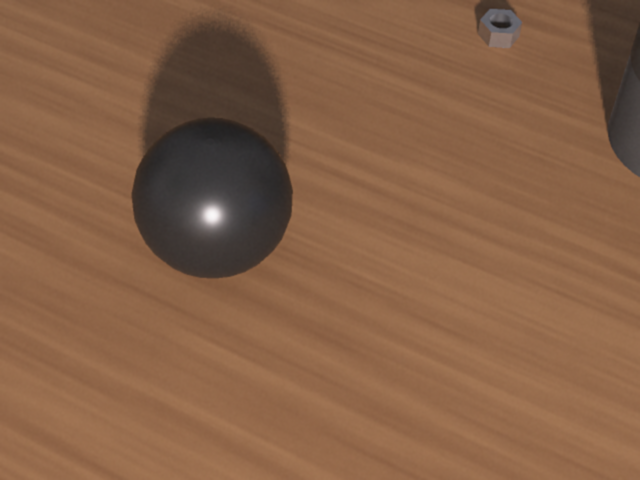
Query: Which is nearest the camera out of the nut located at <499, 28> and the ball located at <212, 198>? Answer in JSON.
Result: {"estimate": "ball"}
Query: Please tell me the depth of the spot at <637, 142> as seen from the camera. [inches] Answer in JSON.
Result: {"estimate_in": 18.0}
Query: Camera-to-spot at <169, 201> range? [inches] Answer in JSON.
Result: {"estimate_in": 15.2}
